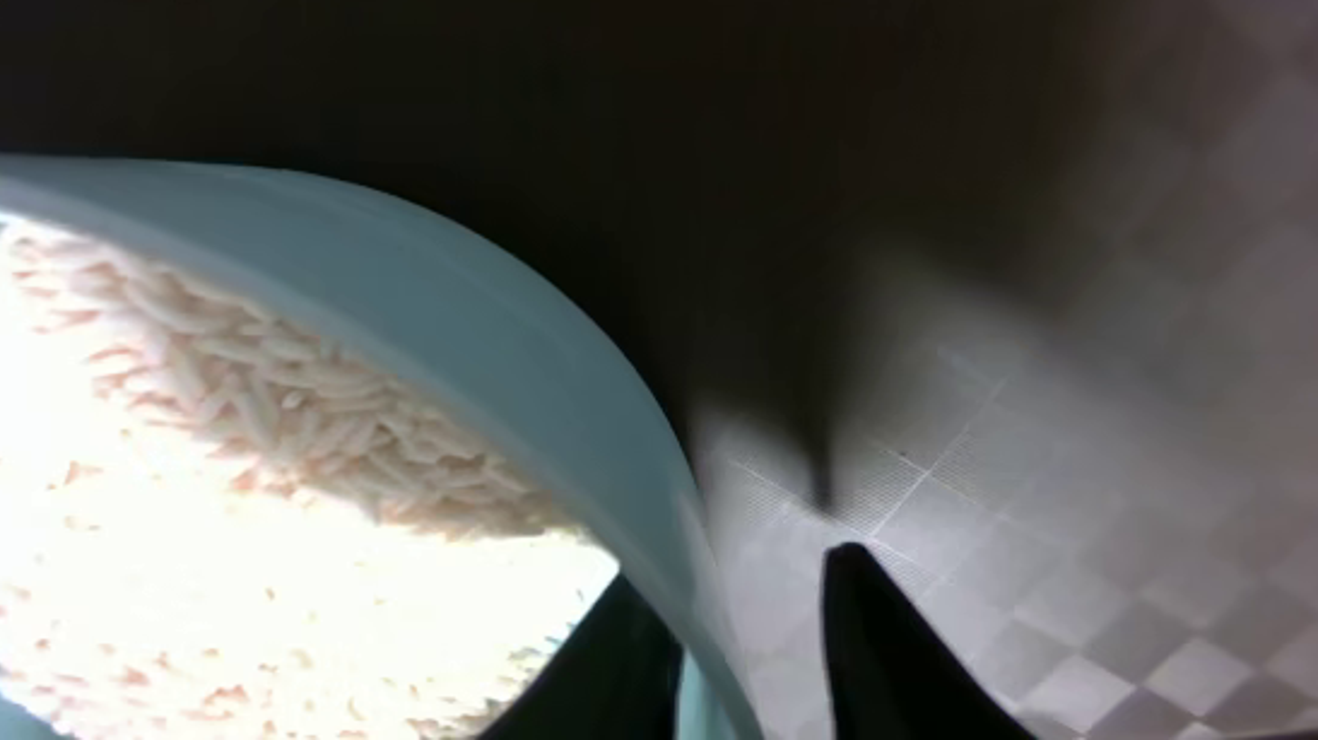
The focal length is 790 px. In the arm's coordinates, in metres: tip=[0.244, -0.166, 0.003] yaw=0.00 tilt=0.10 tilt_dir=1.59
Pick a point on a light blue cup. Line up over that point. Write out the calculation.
Light blue cup: pixel (328, 249)
Spot straight below the gripper: (744, 517)
Offset right in the picture ≈ -0.041 m
Offset up in the picture ≈ 0.043 m
Picture right, in the arm's axes = (cos(yaw), sin(yaw)) = (cos(0.00), sin(0.00)) = (1.000, 0.000)
Picture up, in the arm's axes = (-sin(yaw), cos(yaw)) = (0.000, 1.000)
Move = offset right × picture right + offset up × picture up = -0.041 × (1.000, 0.000) + 0.043 × (0.000, 1.000) = (-0.041, 0.043) m
Goal = tip + move = (0.244, -0.166) + (-0.041, 0.043) = (0.203, -0.123) m
Length of the move = √((-0.041)² + 0.043²) = 0.059 m
Lined up to begin with (within 0.02 m)? 0.059 ≥ 0.02, so no
